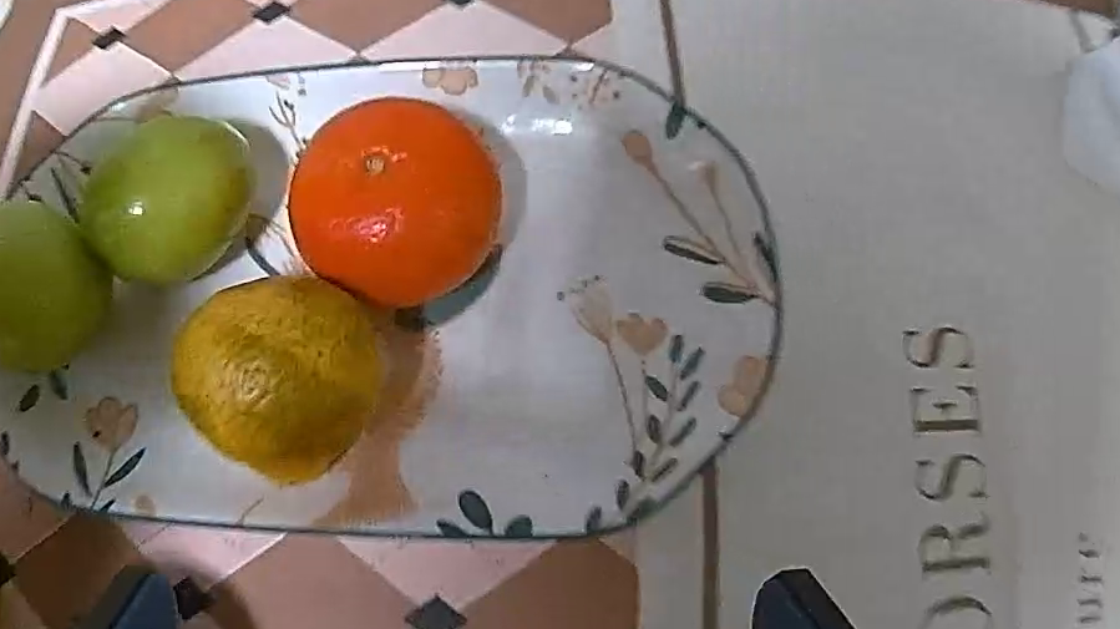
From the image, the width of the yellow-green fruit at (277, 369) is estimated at 0.053 m.
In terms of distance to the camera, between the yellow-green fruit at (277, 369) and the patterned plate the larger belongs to the patterned plate.
